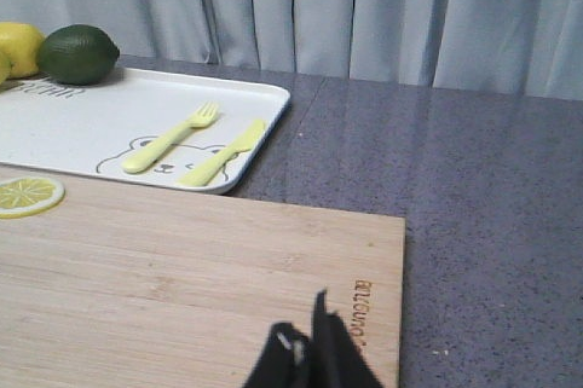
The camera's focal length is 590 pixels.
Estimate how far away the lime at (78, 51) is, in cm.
64.9
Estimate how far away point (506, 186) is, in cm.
53.4
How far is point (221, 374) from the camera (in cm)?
30.2
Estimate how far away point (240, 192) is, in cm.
50.0
